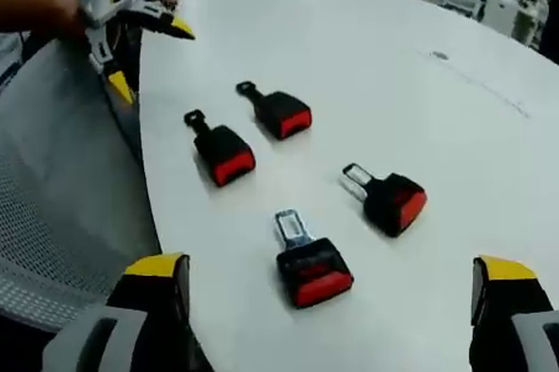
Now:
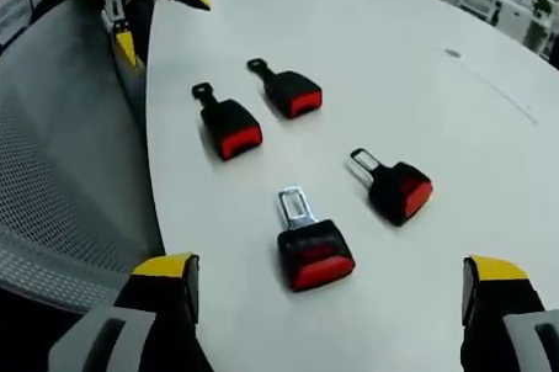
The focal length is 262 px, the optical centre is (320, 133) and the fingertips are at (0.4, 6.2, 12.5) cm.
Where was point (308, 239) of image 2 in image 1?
[306, 258]
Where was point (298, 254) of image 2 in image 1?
[297, 273]
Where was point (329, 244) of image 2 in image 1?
[327, 261]
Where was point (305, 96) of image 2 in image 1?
[295, 116]
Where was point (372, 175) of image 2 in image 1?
[365, 189]
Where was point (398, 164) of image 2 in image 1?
[390, 175]
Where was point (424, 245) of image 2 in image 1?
[422, 255]
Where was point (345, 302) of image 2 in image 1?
[346, 315]
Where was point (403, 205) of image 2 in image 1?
[397, 216]
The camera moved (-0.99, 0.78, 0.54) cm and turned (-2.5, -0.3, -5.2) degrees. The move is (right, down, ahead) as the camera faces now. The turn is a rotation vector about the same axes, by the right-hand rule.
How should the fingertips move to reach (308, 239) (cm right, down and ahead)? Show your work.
Same point in image 1: (306, 258)
Lens distortion: too large to triangulate
Estimated depth ≈ 18.2 cm
Right of the camera ≈ -0.9 cm
Down from the camera ≈ 7.8 cm
From the fingertips = (right, down, depth) − fingertips = (-0.9, 7.8, 18.2) − (0.4, 6.2, 12.5) = (-1.3, 1.6, 5.7) cm
Between the fingers? no
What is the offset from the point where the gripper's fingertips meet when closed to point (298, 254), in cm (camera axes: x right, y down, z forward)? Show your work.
Same point in image 1: (297, 273)
Lens distortion: too large to triangulate
Estimated depth ≈ 17.3 cm
Right of the camera ≈ -1.6 cm
Down from the camera ≈ 8.6 cm
From the fingertips = (right, down, depth) − fingertips = (-1.6, 8.6, 17.3) − (0.4, 6.2, 12.5) = (-2.0, 2.4, 4.8) cm
Between the fingers? no
